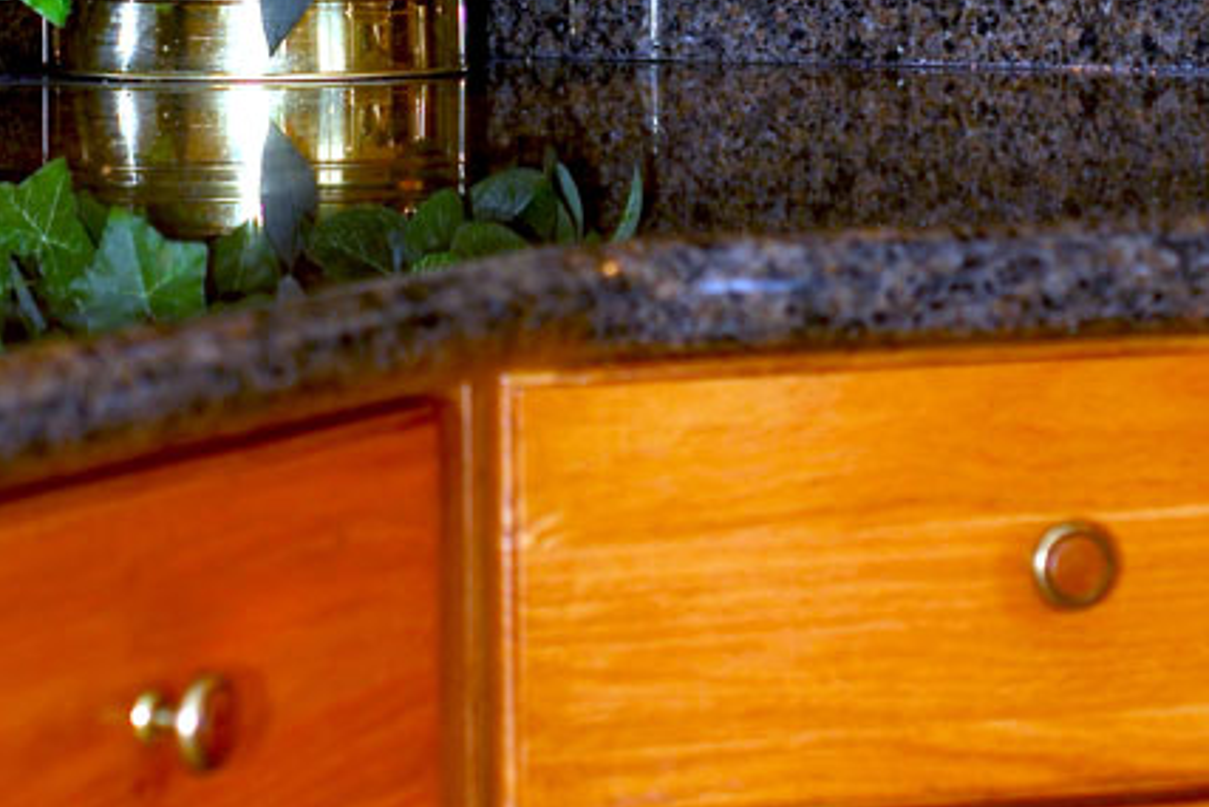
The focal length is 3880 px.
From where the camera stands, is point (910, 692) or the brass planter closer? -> point (910, 692)
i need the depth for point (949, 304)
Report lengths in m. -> 1.43
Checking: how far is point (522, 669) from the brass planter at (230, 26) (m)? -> 0.59
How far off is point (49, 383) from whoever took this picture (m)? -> 1.26
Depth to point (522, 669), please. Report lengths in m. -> 1.43
